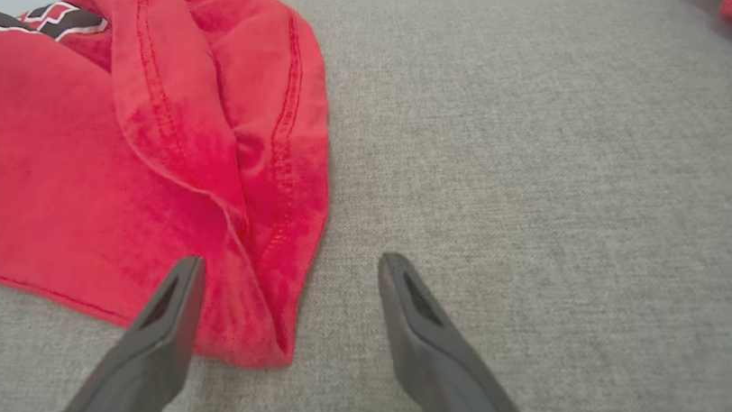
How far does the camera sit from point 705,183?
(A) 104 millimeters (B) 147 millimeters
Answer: (B)
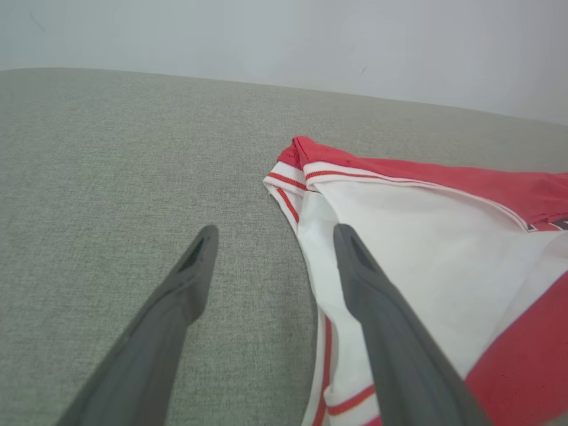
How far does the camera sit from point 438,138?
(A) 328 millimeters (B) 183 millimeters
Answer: (A)
